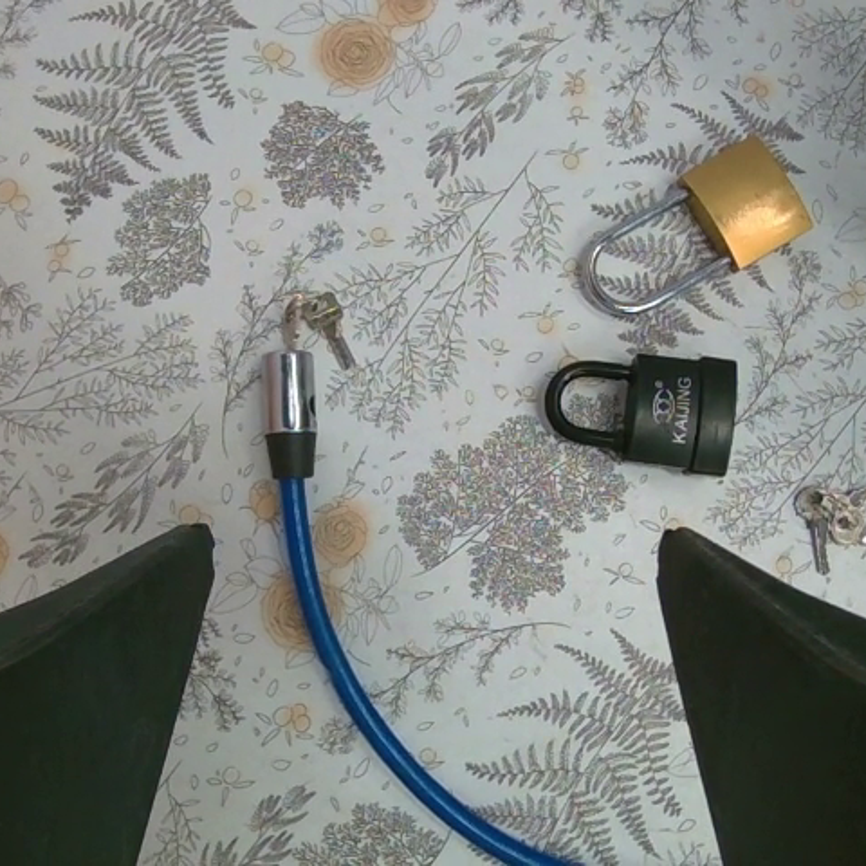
1. Toward which side of the frame must the black padlock at [682, 392] be moved to get to the key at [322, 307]? Say left or right.
Left
2. left or right: which way does the key go to reach the gold padlock at [737, 193]?
Right
3. To head to the black padlock at [682, 392], should the gold padlock at [737, 193] move down or up in the image?
Down
4. With a forward move of 620 mm, do the fingertips end up short of where they'd be level with the gold padlock at [737, 193]? Answer yes or no.
No
